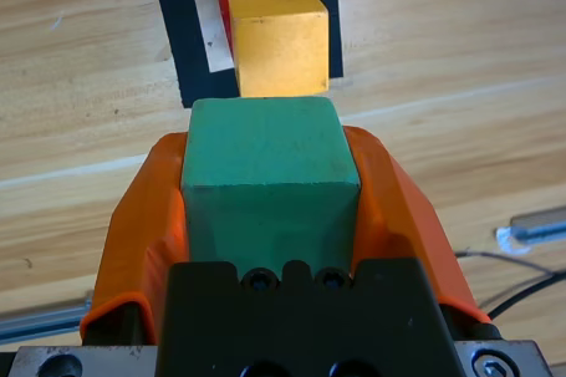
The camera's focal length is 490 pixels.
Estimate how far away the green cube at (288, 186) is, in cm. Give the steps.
Actual span ~ 4.0 cm
Opposite edges: (183, 188), (360, 185)
Span in the image = sqrt((360 - 183)**2 + (188 - 185)**2) = 177 px
Distance from the camera = focal length * actual span / span in the image = 490 * 4.0 / 177 = 11.1 cm
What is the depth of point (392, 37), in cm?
29.8
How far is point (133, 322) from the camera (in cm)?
8.4
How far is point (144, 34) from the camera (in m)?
0.285
